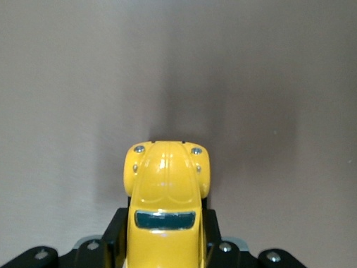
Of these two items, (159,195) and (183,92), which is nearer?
(159,195)

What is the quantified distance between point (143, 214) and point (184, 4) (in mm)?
153

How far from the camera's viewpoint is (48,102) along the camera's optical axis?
19.6 cm

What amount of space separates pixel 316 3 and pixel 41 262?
240mm

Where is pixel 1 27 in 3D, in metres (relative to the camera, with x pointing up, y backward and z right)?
(0.077, -0.195, -0.127)

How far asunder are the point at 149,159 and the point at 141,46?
9.5 centimetres

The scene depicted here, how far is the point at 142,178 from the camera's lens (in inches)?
5.52

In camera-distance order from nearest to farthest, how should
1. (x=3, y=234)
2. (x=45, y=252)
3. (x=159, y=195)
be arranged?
(x=45, y=252)
(x=159, y=195)
(x=3, y=234)

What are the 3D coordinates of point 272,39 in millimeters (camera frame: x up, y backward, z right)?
(72, -202, 71)

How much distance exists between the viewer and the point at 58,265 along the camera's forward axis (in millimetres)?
113

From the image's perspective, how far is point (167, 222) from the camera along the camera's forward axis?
13.2cm

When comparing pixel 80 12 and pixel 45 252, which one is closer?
pixel 45 252

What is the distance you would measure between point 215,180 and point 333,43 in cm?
14.0

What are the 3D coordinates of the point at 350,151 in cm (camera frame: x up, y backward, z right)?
(-1.3, -20.4, 13.1)

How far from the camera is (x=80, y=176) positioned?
0.196 meters

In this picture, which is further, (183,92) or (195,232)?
(183,92)

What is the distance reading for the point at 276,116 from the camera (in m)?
0.202

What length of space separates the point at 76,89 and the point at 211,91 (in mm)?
98

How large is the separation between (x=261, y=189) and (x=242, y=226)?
3.0 cm

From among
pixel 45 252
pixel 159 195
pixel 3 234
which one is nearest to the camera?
pixel 45 252

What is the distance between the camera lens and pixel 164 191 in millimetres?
137

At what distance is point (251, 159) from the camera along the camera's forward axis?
20.1cm

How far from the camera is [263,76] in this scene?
0.202 meters
